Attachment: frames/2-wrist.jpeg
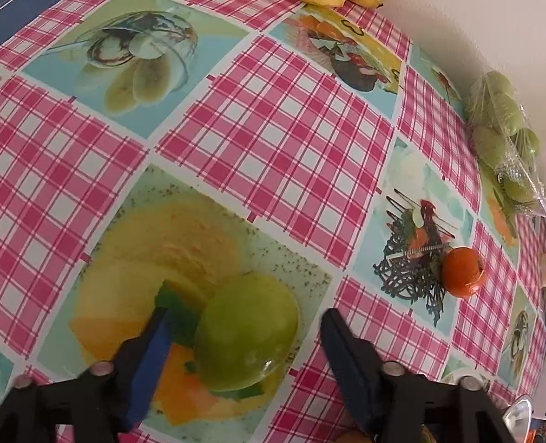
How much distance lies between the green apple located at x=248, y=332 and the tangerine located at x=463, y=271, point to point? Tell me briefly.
15.8 centimeters or so.

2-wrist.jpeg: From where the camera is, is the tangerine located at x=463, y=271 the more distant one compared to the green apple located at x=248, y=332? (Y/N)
Y

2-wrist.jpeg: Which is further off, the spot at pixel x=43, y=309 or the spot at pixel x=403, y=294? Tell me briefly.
The spot at pixel x=403, y=294, it's more distant.

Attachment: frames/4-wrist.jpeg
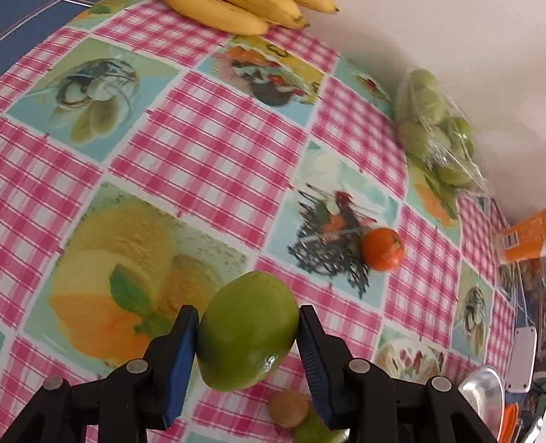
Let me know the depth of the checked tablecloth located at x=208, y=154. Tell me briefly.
Approximately 20.5 centimeters.

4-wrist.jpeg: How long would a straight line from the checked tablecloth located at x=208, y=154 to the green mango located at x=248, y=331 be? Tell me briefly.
It comes to 14.8 centimeters.

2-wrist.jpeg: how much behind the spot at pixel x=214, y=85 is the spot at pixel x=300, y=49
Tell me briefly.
Roughly 3.2 centimeters.

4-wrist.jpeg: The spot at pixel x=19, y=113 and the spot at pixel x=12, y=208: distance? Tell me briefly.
I'd say 8.5 centimeters.

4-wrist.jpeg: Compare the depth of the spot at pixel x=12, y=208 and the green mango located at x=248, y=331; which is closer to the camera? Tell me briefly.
It's the green mango located at x=248, y=331.

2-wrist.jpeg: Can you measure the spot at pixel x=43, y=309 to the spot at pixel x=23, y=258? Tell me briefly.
About 2.7 centimeters apart.

